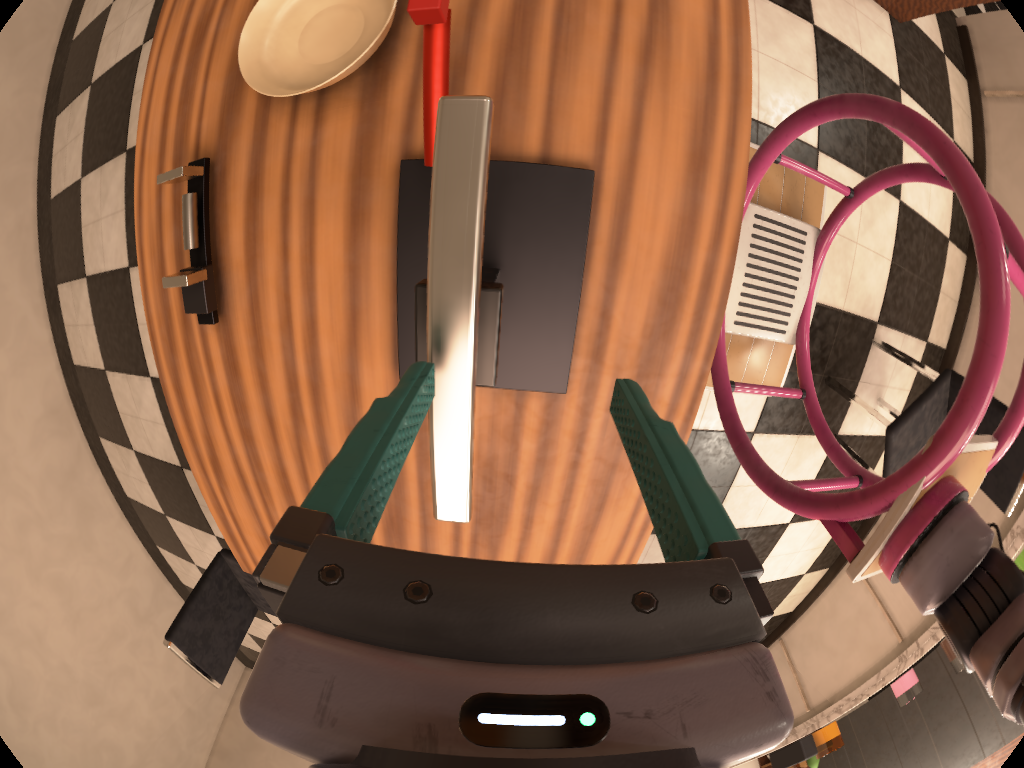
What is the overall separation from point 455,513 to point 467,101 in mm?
224

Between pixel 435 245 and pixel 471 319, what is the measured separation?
3.8 cm

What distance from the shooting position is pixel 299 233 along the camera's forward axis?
1.169 ft

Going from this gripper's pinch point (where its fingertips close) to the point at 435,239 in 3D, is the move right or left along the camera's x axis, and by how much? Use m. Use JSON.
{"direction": "left", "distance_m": 0.040}

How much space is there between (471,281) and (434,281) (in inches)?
0.67

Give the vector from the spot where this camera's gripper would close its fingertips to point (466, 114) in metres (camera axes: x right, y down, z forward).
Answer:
(-0.025, -0.117, -0.037)

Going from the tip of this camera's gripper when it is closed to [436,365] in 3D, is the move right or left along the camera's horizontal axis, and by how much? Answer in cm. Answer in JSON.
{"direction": "left", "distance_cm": 4.3}

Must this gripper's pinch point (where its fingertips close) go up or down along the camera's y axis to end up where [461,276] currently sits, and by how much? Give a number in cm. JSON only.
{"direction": "up", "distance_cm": 5.0}

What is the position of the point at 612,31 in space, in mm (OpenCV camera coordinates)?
(104, -365, 255)

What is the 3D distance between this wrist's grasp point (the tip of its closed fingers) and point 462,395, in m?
0.04

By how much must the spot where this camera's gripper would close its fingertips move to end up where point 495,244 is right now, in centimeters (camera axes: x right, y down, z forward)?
(-2.2, -13.7, 17.9)

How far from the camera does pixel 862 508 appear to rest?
1.158 ft

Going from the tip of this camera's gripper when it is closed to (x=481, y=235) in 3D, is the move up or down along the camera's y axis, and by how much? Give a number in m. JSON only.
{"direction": "up", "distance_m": 0.067}

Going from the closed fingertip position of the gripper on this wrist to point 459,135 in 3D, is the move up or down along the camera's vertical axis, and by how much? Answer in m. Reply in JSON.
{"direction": "up", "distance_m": 0.108}

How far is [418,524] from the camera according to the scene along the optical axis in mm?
536

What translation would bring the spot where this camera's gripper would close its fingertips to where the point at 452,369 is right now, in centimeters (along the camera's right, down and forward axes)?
(-3.5, -0.8, 1.4)

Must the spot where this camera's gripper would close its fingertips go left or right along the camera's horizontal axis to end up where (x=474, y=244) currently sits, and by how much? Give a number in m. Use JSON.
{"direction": "left", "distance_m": 0.022}

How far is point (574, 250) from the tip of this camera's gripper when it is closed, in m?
0.23

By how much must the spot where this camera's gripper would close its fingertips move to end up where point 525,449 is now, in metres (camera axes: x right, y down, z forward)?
(0.011, 0.081, 0.300)

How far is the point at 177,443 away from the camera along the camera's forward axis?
4.991 ft
